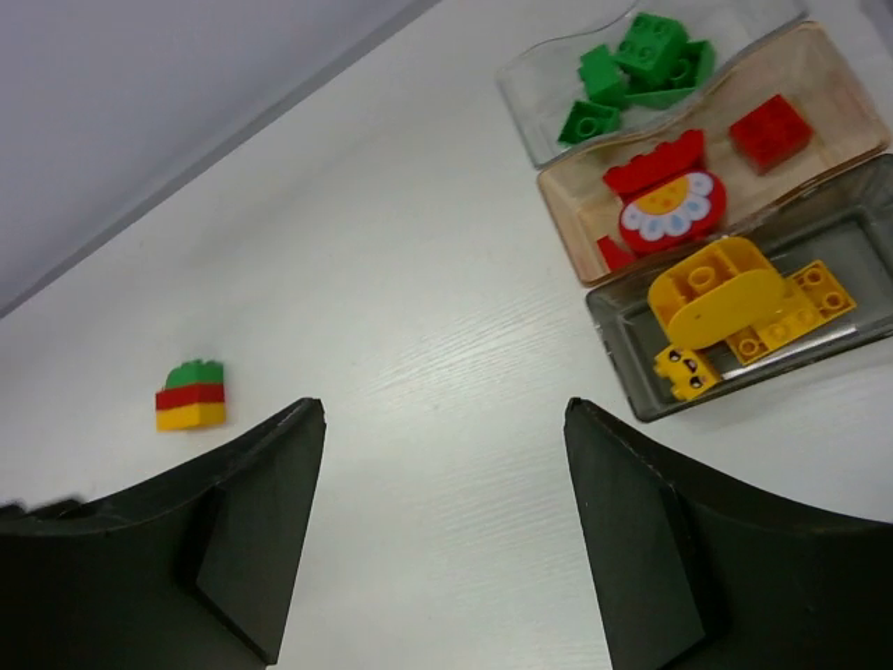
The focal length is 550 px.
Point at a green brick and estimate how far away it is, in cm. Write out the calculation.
Location: (649, 49)
Edge pixels: (627, 35), (676, 59)
Apparent size = √((676 − 627)² + (59 − 35)²) = 55 px
Actual size ≈ 3.4 cm
Distance = focal length × actual size ÷ apparent size = 550 × 3.4 ÷ 55 = 34.0 cm
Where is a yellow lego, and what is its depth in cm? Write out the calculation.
Location: (687, 369)
Edge pixels: (668, 347), (701, 392)
Apparent size = √((701 − 668)² + (392 − 347)²) = 56 px
Actual size ≈ 3.1 cm
Distance = focal length × actual size ÷ apparent size = 550 × 3.1 ÷ 56 = 30.4 cm
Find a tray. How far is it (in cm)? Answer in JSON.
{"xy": [839, 224], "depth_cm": 31.3}
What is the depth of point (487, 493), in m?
0.399
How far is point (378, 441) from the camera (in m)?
0.449
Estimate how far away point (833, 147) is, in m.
0.310
